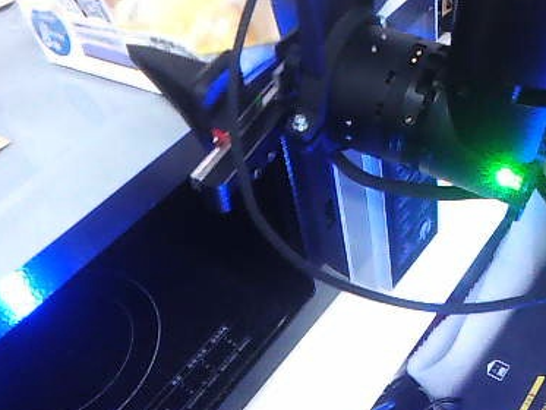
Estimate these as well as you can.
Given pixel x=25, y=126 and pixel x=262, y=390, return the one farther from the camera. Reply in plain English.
Pixel x=262, y=390 is the more distant one.

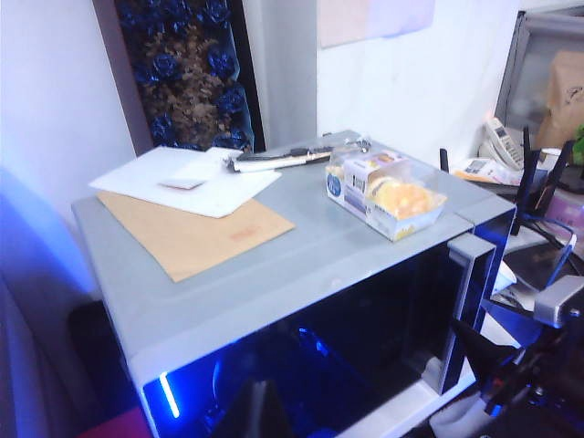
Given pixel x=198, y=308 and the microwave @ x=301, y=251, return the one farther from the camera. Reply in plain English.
The microwave @ x=301, y=251 is the more distant one.

